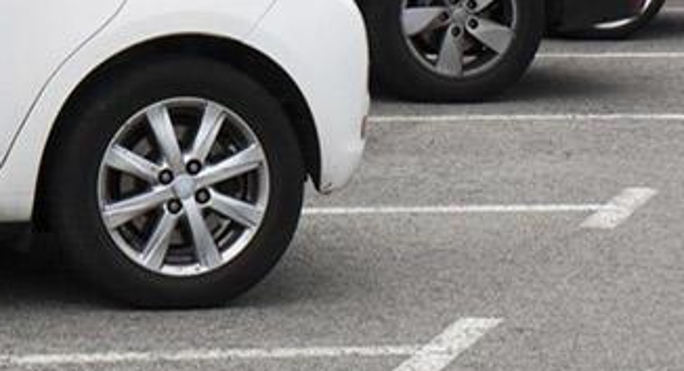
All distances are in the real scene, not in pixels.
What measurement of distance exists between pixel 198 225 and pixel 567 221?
1837 millimetres

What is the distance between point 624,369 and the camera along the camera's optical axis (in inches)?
280

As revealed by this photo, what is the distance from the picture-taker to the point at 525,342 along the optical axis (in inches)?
292

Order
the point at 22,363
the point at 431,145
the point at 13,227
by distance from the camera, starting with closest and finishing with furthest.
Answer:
the point at 22,363
the point at 13,227
the point at 431,145

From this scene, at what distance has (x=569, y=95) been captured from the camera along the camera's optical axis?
12359mm

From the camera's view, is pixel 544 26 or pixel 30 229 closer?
pixel 30 229

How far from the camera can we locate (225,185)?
306 inches

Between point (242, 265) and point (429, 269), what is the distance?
84 centimetres

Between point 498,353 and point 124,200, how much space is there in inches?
40.8

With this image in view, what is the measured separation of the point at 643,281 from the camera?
8.21m

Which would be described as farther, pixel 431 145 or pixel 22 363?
pixel 431 145

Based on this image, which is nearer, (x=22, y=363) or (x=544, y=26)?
(x=22, y=363)

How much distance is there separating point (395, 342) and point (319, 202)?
2.27m

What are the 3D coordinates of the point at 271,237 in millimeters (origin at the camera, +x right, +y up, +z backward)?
(-175, -130, -7736)

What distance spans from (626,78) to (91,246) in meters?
5.65

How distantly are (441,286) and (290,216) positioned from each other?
23.8 inches

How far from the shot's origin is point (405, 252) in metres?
8.70

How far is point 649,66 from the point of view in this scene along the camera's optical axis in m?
13.5

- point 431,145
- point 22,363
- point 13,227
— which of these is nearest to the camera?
point 22,363

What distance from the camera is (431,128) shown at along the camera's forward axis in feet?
37.3

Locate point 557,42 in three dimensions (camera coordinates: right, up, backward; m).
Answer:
(0.99, 0.66, -14.33)

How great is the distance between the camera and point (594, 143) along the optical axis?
10.9m

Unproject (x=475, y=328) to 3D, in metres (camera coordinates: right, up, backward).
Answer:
(0.32, -0.35, -7.60)
